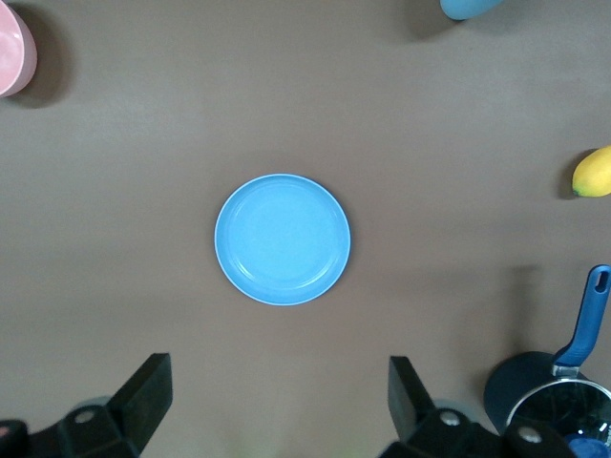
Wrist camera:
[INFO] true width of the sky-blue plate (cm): 20.2
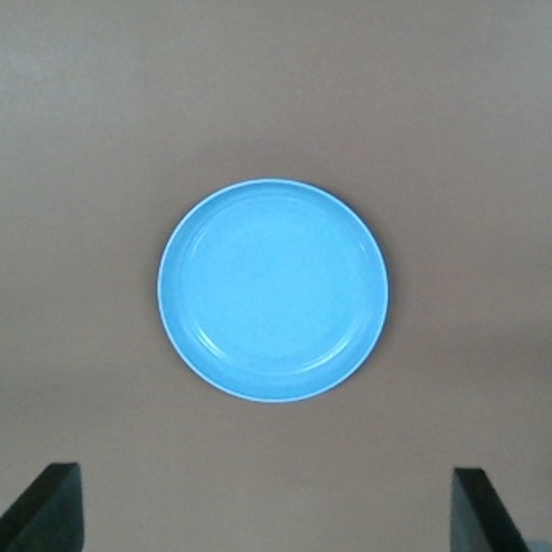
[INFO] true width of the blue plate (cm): 20.2
